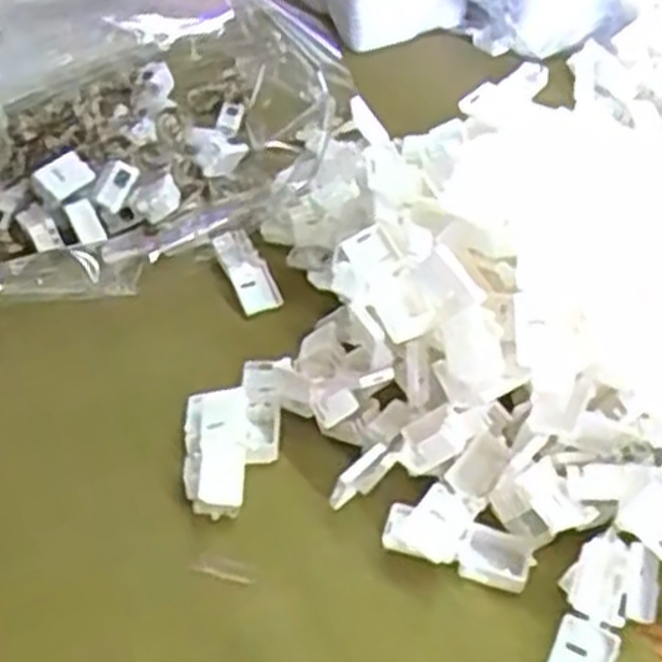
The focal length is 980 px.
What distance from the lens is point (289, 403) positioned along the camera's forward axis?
0.43 meters

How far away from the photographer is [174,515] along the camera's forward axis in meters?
0.39

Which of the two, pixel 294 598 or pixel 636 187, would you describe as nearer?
pixel 294 598

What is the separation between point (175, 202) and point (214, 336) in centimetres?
7.4

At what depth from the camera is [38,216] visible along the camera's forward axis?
19.96 inches

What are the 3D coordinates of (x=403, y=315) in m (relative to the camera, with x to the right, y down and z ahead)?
(0.028, -0.006, 0.376)

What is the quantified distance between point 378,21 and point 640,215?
12.58 inches

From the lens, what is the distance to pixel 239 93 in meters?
0.62

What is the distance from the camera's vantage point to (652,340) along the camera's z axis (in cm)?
38.6

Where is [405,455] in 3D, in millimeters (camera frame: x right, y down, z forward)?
(29, 48, 382)

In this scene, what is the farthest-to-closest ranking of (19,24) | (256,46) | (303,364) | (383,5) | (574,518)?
(19,24), (383,5), (256,46), (303,364), (574,518)

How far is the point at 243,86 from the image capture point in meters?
0.63

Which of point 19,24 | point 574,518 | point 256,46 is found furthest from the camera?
point 19,24

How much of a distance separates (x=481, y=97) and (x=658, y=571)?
0.731ft

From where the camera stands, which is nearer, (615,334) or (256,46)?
(615,334)

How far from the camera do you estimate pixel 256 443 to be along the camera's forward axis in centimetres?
41.2

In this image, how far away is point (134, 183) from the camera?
19.95 inches

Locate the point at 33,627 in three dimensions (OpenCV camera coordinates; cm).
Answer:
(-10.8, 10.7, 36.7)

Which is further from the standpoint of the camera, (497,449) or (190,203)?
(190,203)

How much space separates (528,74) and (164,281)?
0.966ft

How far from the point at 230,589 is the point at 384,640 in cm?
6.1

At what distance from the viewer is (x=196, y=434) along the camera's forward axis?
412mm
